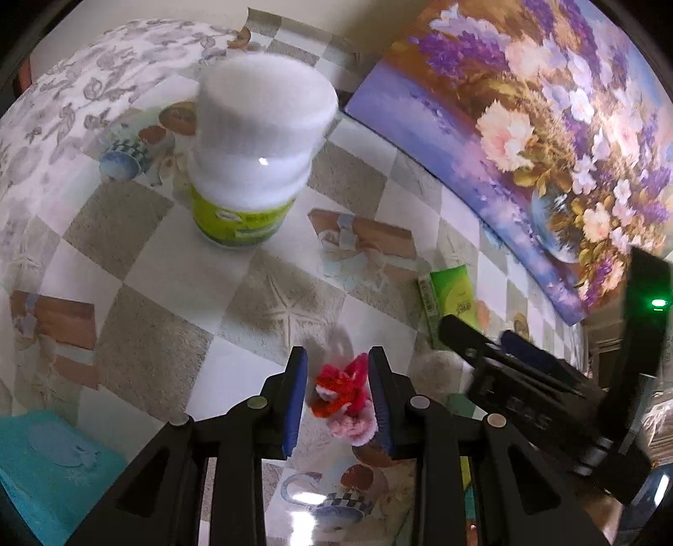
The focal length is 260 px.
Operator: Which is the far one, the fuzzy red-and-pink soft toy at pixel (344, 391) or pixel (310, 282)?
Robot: pixel (310, 282)
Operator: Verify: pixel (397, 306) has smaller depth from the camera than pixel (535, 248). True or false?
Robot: true
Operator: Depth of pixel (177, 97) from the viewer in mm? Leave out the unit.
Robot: 151
